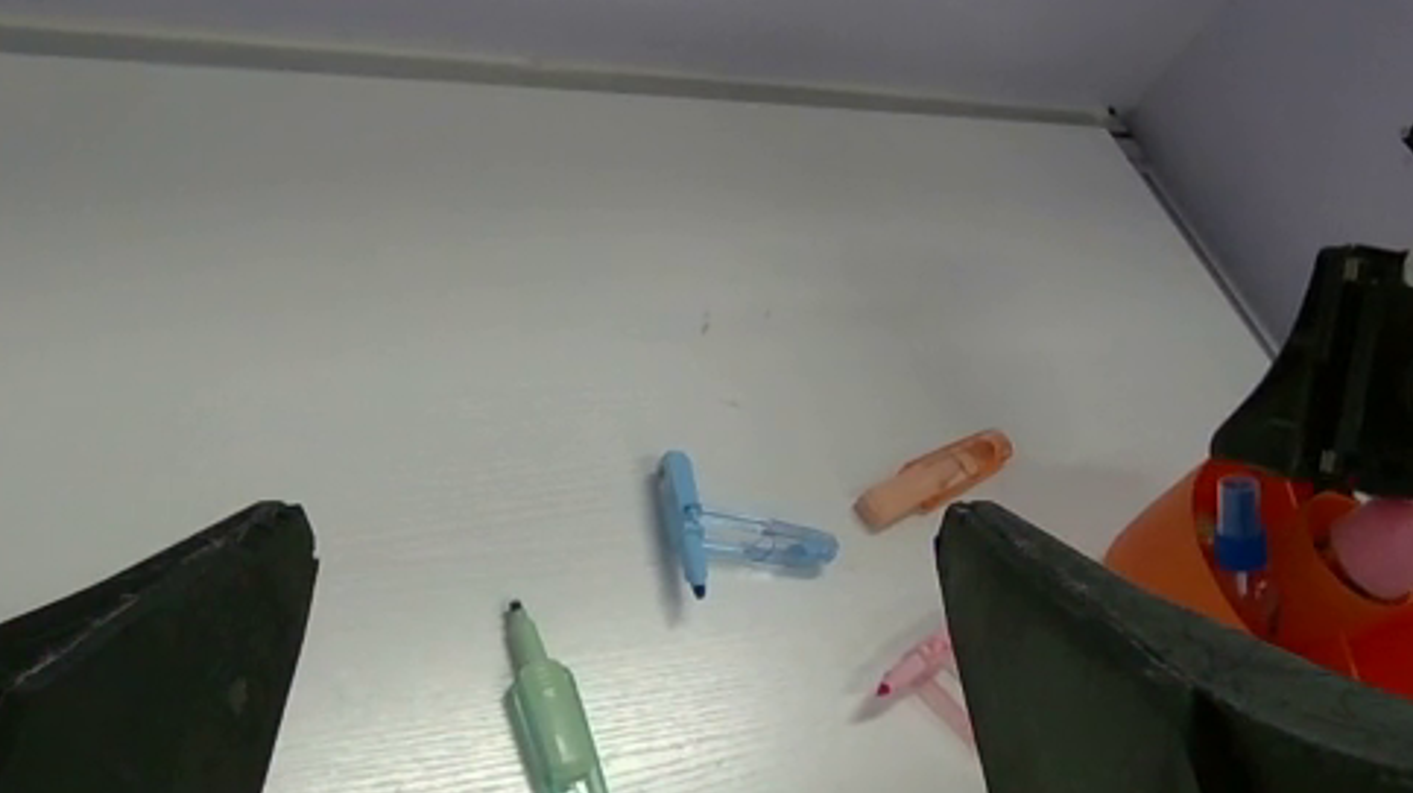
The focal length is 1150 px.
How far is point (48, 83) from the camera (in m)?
0.570
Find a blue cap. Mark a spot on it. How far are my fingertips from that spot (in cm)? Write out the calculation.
Where the fingertips would meet: at (621, 525), depth ≈ 14.9 cm
Blue cap: at (1238, 545), depth ≈ 50.9 cm
Ahead = object depth - fingertip depth = 50.9 - 14.9 = 36.0 cm
Right of the fingertips ≈ 26.1 cm
Down from the fingertips ≈ 4.9 cm
Total distance = sqrt(ahead^2 + right^2 + down^2) = sqrt(36.0^2 + 26.1^2 + 4.9^2) = 44.7 cm
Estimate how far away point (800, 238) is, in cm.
70.6
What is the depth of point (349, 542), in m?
0.479
